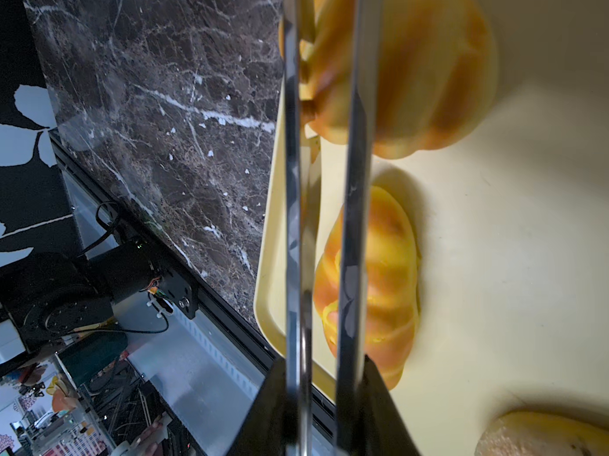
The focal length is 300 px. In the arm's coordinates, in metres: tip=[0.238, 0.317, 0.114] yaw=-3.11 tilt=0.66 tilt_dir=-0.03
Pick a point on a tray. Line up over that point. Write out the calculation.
Tray: at (576, 215)
Spot straight below the gripper: (408, 261)
Gap right in the image ~ 0.055 m
Gap up in the image ~ 0.033 m
Image right, in the arm's axes = (cos(yaw), sin(yaw)) = (cos(-3.11), sin(-3.11)) = (-1.000, -0.032)
Image up, in the arm's axes = (-sin(yaw), cos(yaw)) = (0.032, -1.000)
Move = gap right * image right + gap up * image up = 0.055 * (-1.000, -0.032) + 0.033 * (0.032, -1.000) = (-0.054, -0.035) m
Target = tip + move = (0.238, 0.317) + (-0.054, -0.035) = (0.184, 0.282) m
Length of the move = sqrt((-0.054)**2 + (-0.035)**2) = 0.064 m
Already lined up (within 0.02 m)? 0.064 >= 0.02, so no
